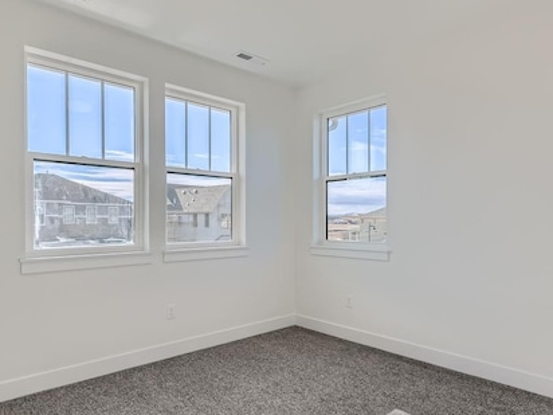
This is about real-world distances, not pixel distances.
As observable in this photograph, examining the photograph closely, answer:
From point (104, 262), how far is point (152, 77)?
5.04 feet

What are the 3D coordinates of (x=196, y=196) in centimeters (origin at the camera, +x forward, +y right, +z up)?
(378, -74, 9)

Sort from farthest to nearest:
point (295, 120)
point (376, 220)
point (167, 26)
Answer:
point (295, 120)
point (376, 220)
point (167, 26)

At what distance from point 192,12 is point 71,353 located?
8.42ft

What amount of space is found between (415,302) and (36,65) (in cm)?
338

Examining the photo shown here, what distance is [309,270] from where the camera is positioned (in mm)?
4269

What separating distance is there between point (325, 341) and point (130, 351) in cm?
174

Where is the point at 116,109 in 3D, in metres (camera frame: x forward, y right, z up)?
(3.26, -1.27, 0.77)

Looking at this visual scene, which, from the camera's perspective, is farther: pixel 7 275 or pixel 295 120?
pixel 295 120

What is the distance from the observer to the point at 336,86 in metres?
4.02

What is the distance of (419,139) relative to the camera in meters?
3.36

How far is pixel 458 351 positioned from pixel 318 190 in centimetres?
199

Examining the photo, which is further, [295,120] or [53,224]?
[295,120]

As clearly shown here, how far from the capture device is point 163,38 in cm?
332

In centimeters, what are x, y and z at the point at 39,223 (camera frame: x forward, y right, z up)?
(286, -165, -12)

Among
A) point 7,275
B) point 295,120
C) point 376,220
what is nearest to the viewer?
point 7,275

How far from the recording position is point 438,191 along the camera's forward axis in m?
3.23

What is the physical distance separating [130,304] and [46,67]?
184 cm

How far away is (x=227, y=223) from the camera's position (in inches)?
159

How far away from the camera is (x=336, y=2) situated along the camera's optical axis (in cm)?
274

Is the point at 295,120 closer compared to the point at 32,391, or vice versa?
the point at 32,391

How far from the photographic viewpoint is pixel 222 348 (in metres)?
3.64

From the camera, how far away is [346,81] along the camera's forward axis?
392 centimetres
